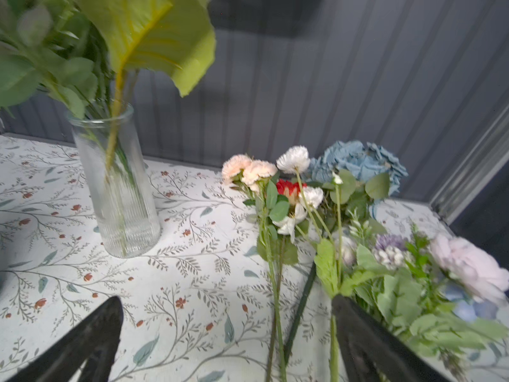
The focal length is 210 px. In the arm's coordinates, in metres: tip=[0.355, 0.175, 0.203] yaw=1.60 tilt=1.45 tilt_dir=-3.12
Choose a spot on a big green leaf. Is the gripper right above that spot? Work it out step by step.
Big green leaf: at (157, 35)
Where the gripper would land: below the picture
Offset right in the picture ≈ -0.055 m
Offset up in the picture ≈ 0.120 m
Picture right, in the arm's axes = (cos(yaw), sin(yaw)) = (cos(1.60), sin(1.60)) = (-0.029, 1.000)
Picture up, in the arm's axes = (-sin(yaw), cos(yaw)) = (-1.000, -0.029)
Move = offset right × picture right + offset up × picture up = -0.055 × (-0.029, 1.000) + 0.120 × (-1.000, -0.029) = (-0.118, -0.058) m
Target = tip + move = (0.355, 0.175) + (-0.118, -0.058) = (0.237, 0.117) m
Length of the move = √((-0.118)² + (-0.058)²) = 0.131 m
Lined up (within 0.02 m)? 0.131 ≥ 0.02, so no
